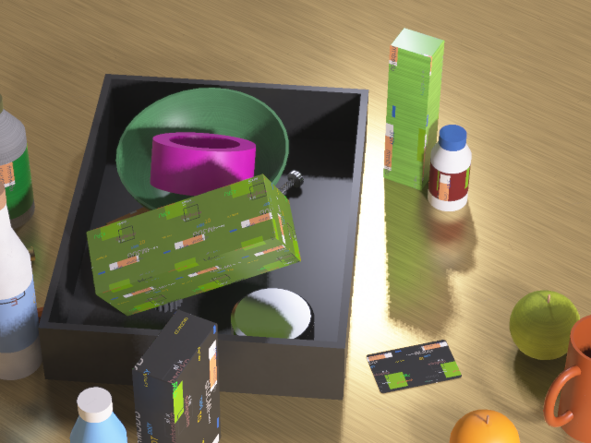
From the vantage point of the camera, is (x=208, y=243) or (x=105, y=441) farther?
(x=208, y=243)

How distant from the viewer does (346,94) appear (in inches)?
80.04

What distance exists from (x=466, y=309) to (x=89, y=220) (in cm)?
42.0

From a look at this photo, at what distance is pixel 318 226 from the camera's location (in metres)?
1.98

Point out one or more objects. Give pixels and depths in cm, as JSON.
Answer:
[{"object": "can", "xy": [273, 316], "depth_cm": 182.7}, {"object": "box", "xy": [193, 245], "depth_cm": 178.9}]

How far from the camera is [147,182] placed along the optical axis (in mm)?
1962

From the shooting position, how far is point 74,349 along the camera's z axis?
70.04 inches

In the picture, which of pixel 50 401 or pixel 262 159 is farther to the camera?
pixel 262 159

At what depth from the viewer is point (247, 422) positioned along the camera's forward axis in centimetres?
177.4

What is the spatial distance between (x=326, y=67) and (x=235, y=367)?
53.4 cm

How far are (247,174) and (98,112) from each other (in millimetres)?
213

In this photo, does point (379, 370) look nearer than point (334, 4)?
Yes

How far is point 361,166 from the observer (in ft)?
6.36

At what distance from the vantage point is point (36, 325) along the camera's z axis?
5.877ft

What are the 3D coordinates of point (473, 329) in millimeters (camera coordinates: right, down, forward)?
(184, 112, 1867)

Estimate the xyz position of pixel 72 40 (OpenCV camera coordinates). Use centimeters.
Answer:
(-27.4, -22.3, 222.2)

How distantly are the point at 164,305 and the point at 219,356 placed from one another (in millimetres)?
128

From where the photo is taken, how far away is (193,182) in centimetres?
186.8
